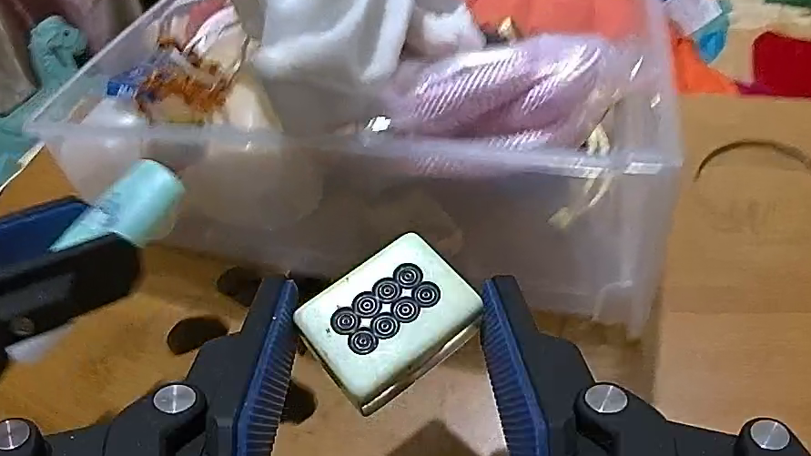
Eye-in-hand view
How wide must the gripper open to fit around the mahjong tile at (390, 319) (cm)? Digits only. 3.4
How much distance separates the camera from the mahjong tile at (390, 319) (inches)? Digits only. 4.3
